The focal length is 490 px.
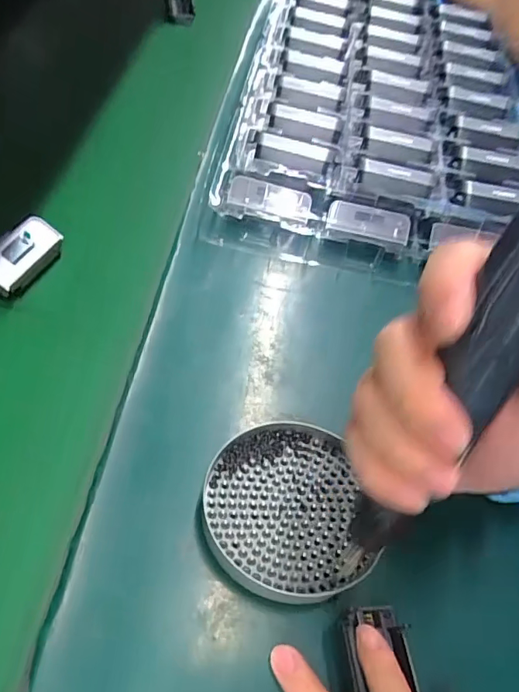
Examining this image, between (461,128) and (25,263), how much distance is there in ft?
1.466

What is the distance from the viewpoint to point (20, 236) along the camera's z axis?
41.3 centimetres

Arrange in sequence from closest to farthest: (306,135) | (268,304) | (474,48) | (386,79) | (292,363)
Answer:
(292,363), (268,304), (306,135), (386,79), (474,48)

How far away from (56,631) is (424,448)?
215mm

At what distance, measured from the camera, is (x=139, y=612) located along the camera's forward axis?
0.257 meters

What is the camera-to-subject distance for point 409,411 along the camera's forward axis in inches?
7.89

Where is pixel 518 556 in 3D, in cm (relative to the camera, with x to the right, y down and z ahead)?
(18.3, 15.2, 34.0)

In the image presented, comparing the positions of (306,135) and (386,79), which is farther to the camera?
(386,79)

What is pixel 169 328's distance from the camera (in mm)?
387

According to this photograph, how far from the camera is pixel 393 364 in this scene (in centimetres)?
20.9

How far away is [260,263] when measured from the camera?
0.464 meters

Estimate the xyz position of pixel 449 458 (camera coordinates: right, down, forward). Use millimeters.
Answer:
(74, 46, 195)

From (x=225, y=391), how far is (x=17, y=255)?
20.2cm

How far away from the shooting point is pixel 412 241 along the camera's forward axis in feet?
1.593

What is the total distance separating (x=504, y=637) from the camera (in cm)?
30.2

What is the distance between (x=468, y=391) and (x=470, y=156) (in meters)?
0.399

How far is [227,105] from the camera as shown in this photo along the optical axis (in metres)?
0.634

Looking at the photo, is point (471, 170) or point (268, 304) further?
point (471, 170)

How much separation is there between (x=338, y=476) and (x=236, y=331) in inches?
5.86

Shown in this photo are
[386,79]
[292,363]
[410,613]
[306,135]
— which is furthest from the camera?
[386,79]

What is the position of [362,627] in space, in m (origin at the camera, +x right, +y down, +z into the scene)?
(0.057, 0.156, 0.250)

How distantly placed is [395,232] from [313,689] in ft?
1.275
